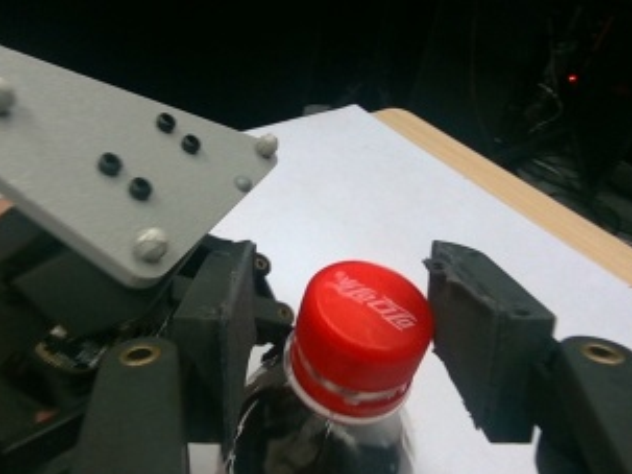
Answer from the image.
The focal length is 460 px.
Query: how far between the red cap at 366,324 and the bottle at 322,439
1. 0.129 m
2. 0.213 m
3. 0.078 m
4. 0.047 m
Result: 4
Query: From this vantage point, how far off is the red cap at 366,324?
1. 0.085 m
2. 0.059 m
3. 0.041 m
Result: 1
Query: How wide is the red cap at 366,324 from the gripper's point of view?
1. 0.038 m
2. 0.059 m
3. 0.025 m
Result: 3
